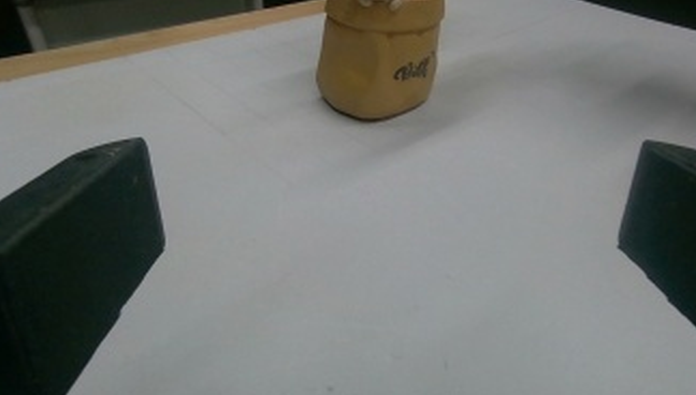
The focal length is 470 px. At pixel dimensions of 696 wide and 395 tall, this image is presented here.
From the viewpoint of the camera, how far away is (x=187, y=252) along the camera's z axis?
211 millimetres

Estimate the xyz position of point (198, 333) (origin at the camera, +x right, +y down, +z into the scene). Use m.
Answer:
(-0.056, 0.051, 0.179)

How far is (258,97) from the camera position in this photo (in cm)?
33.1

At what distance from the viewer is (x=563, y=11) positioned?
0.54 metres

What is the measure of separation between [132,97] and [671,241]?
327mm

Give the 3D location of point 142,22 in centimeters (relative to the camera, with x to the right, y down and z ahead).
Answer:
(-71.5, -61.3, 164.0)

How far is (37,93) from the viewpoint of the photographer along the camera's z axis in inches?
12.61

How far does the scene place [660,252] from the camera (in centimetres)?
8.5

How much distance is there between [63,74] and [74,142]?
0.343ft

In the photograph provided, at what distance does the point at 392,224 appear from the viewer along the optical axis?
23.2 cm

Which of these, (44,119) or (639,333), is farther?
(44,119)

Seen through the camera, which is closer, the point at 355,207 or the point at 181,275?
the point at 181,275

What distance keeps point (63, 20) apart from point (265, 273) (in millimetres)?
1637

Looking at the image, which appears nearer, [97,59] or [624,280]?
[624,280]

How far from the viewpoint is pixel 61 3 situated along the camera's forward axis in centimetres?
144.7

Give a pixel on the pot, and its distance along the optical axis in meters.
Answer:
[381,50], 0.281 meters

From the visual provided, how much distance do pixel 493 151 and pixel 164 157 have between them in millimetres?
196

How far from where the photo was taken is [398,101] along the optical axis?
30.4cm
